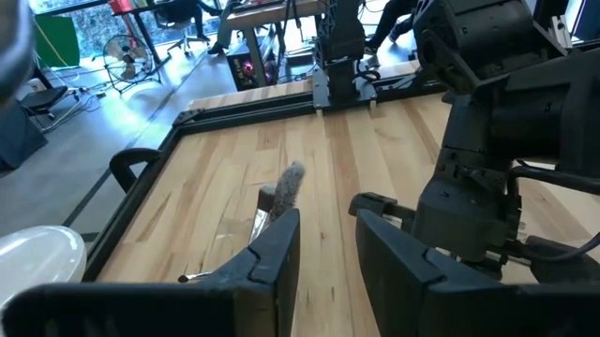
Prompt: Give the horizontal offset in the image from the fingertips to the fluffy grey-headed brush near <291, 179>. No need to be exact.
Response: Just about 0.02 meters left.

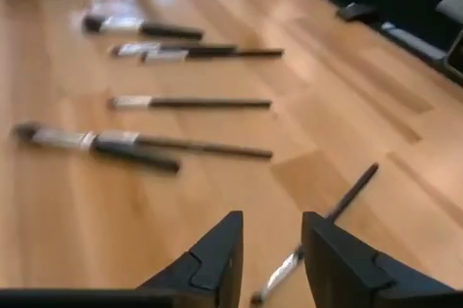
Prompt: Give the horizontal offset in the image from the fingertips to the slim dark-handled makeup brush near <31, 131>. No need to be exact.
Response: Just about 0.17 meters left.

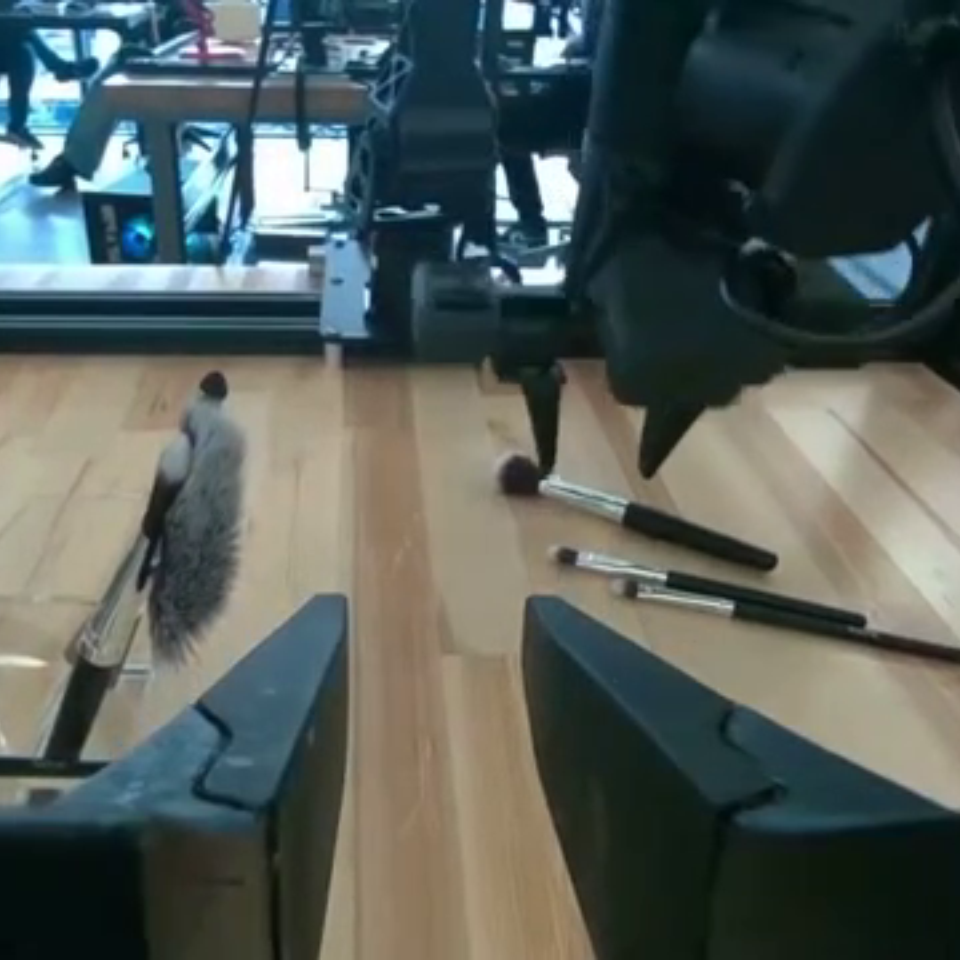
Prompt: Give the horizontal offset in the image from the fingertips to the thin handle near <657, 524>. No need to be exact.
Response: Just about 0.13 meters right.

